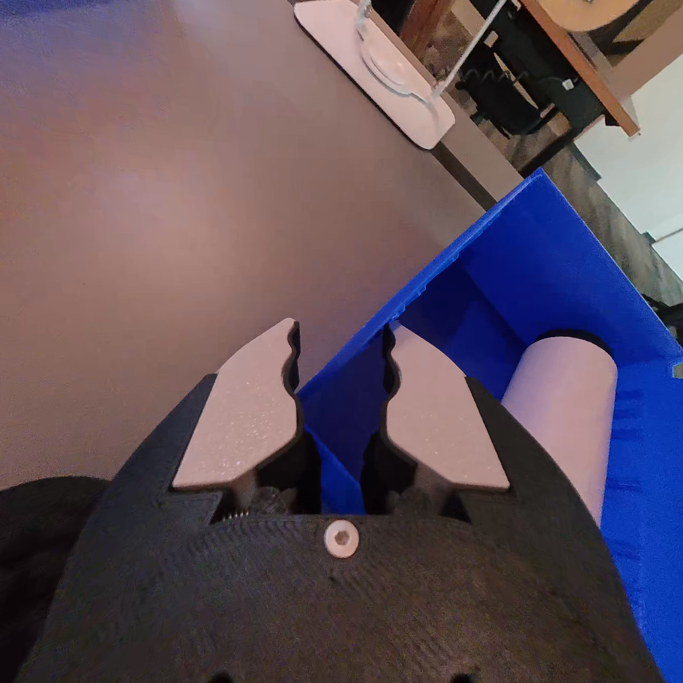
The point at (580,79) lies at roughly 112.6 centimetres from the camera.
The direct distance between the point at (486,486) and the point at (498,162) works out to 58.3 centimetres.
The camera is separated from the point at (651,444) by 21.1 centimetres.
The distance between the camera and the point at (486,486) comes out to 6.3 centimetres.
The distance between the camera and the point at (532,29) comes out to 111.7 centimetres.
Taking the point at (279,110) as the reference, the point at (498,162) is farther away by 21.3 centimetres.
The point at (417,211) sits 31.9 centimetres from the camera.
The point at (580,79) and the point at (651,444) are 160.1 centimetres apart.
